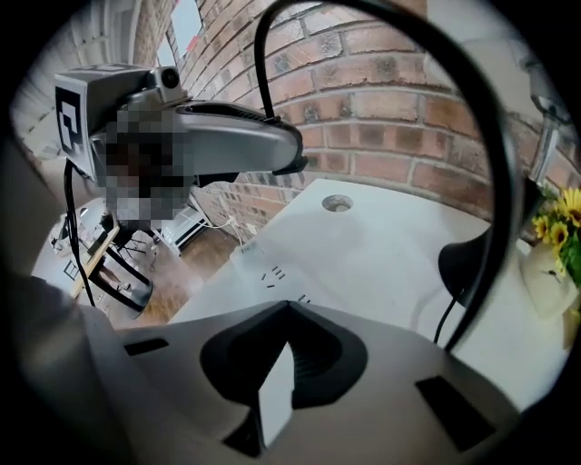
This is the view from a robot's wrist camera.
Give me the depth of point (207,243). Report lengths in cm. Format: JSON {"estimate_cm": 143.4}
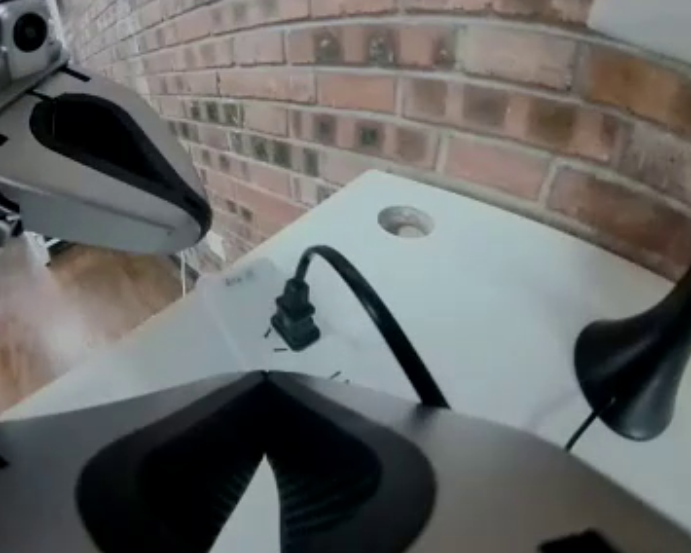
Give me the depth of the black plug at (294,304). Report lengths in cm. Format: JSON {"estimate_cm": 15.7}
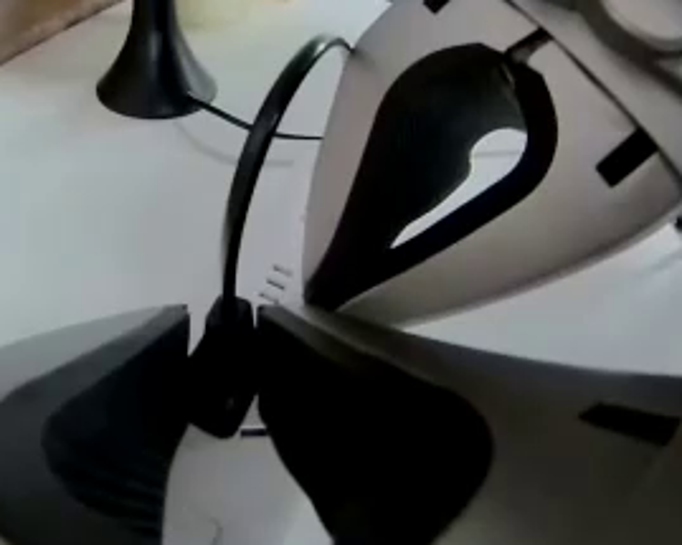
Give me the depth of point (259,267). Report lengths in cm. Format: JSON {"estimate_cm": 17.9}
